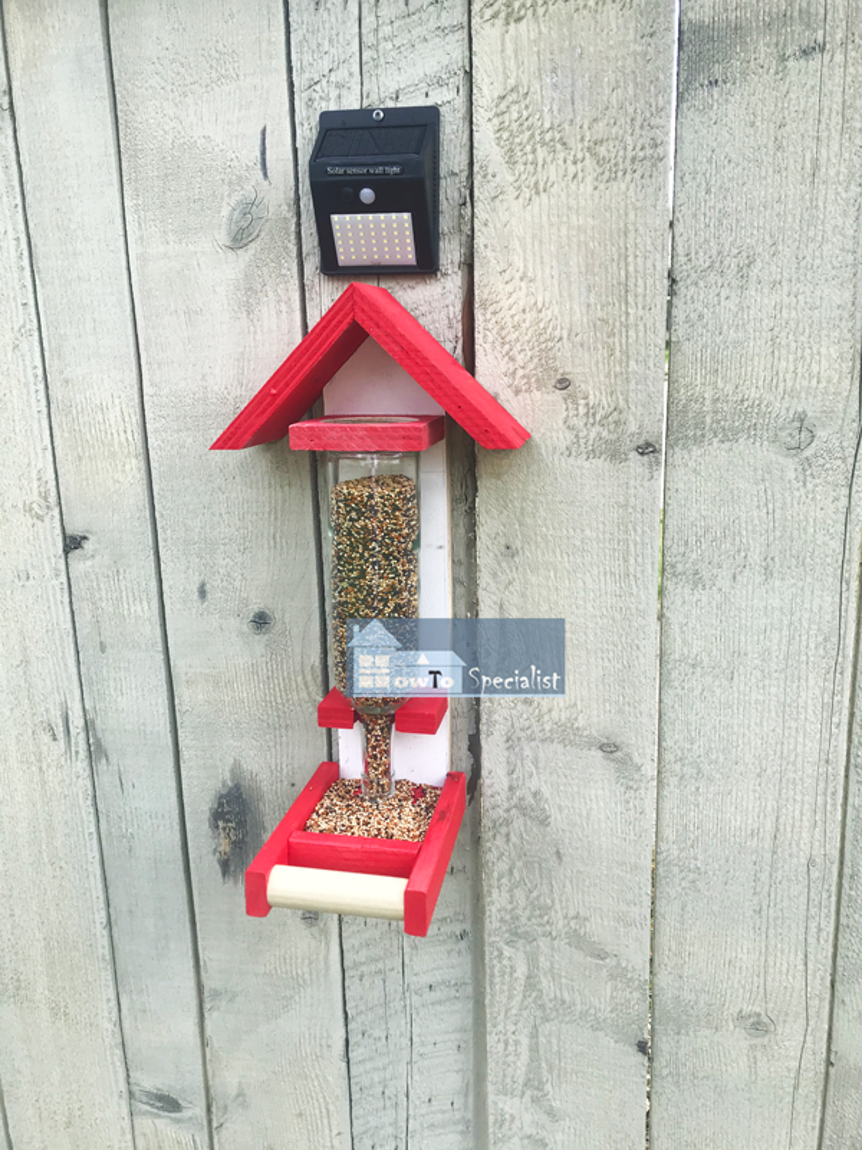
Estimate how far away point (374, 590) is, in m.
0.828
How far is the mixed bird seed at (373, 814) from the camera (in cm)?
92.8
